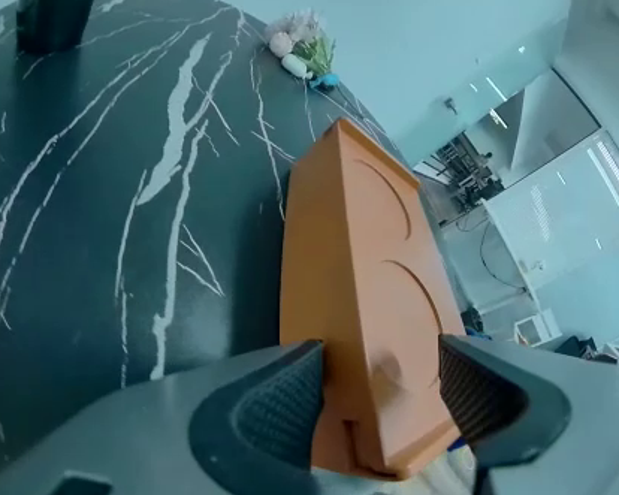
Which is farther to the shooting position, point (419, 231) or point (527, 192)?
point (527, 192)

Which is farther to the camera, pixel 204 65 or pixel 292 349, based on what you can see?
pixel 204 65

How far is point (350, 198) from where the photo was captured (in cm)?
13.2

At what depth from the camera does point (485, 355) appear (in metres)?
0.057

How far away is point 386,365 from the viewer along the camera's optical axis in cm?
10.2

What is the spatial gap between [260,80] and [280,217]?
0.768 feet

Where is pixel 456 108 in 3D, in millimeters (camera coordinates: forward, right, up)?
(1493, 1246, 1260)

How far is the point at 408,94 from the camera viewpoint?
1.297 meters

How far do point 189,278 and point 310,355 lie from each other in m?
0.091

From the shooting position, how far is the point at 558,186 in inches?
49.43

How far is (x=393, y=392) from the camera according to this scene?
0.097m

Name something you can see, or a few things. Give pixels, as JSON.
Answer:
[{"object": "box", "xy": [362, 271]}]

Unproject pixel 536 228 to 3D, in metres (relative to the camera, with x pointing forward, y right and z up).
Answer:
(1.471, 2.155, 0.147)

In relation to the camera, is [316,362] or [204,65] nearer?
[316,362]

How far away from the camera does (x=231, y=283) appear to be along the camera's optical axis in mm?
153

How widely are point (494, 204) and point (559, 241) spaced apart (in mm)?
791

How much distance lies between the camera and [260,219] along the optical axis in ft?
0.623

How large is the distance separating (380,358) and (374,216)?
0.084 meters
